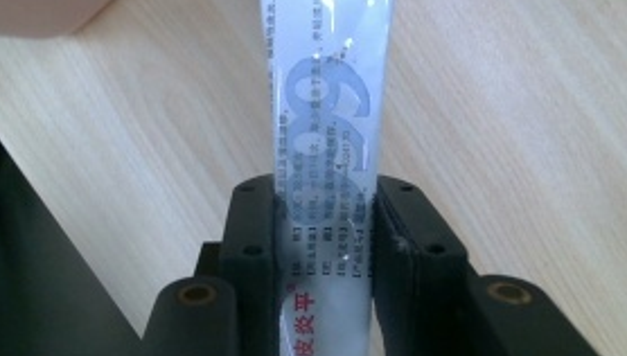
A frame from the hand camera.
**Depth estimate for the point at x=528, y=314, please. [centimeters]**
Approximately 6.8cm

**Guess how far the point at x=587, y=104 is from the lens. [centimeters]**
Approximately 16.5cm

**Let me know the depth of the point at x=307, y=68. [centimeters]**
Approximately 8.8cm

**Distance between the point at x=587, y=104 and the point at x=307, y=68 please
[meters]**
Approximately 0.118m

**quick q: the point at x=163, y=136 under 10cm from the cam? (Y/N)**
N

